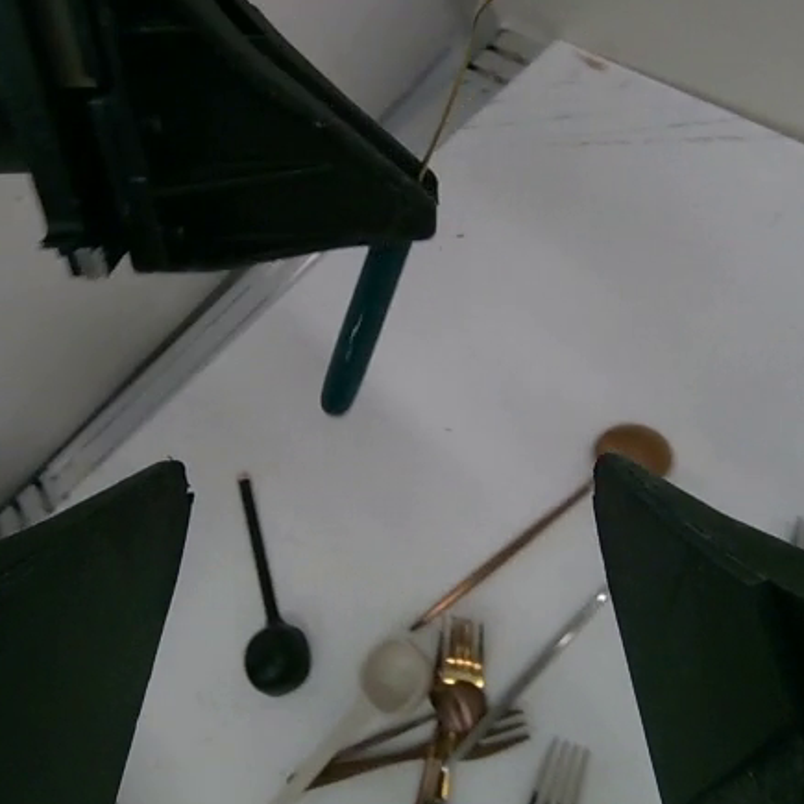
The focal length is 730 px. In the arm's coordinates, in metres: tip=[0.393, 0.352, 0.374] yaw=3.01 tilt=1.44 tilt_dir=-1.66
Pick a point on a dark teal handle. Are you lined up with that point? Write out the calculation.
Dark teal handle: at (372, 294)
Going straight down, the gripper lands at: (610, 705)
Offset right in the picture ~ -0.028 m
Offset up in the picture ~ 0.093 m
Picture right, in the arm's axes = (cos(yaw), sin(yaw)) = (cos(3.01), sin(3.01)) = (-0.991, 0.131)
Picture up, in the arm's axes = (-sin(yaw), cos(yaw)) = (-0.131, -0.991)
Move = offset right * picture right + offset up * picture up = -0.028 * (-0.991, 0.131) + 0.093 * (-0.131, -0.991) = (0.016, -0.096) m
New position = tip + move = (0.393, 0.352) + (0.016, -0.096) = (0.409, 0.256) m
Length of the move = sqrt(0.016**2 + (-0.096)**2) = 0.097 m
Lined up (within 0.02 m)? 0.097 >= 0.02, so no
